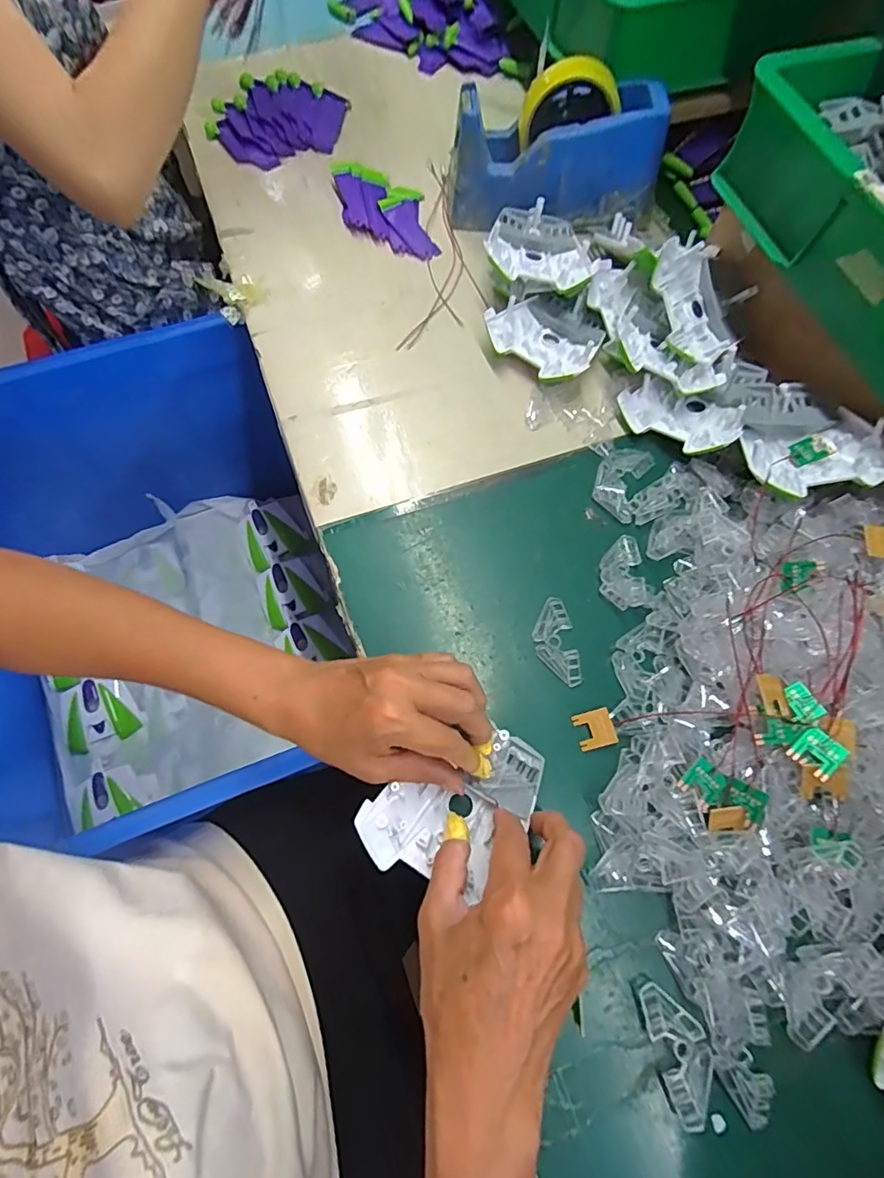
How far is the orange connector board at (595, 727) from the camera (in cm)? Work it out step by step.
Edges: (578, 743), (617, 732)
Physical span ≈ 2.8 cm
Span in the image = √((617 - 578)² + (743 - 732)²) = 41 px
Focal length ≈ 530 px
Distance from the camera = focal length · physical span / span in the image = 530 · 2.8 / 41 = 36.2 cm
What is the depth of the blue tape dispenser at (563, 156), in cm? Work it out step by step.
Edges: (451, 157), (663, 153)
Physical span ≈ 20.4 cm
Span in the image = √((663 - 451)² + (157 - 153)²) = 212 px
Distance from the camera = focal length · physical span / span in the image = 530 · 20.4 / 212 = 51.0 cm
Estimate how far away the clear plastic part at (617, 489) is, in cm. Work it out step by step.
Edges: (647, 450), (620, 523)
Physical span ≈ 6.5 cm
Span in the image = √((647 - 620)² + (523 - 450)²) = 78 px
Distance from the camera = focal length · physical span / span in the image = 530 · 6.5 / 78 = 44.2 cm
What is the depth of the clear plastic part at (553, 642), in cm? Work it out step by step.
Edges: (548, 598), (570, 688)
Physical span ≈ 6.9 cm
Span in the image = √((570 - 548)² + (688 - 598)²) = 93 px
Distance from the camera = focal length · physical span / span in the image = 530 · 6.9 / 93 = 39.3 cm
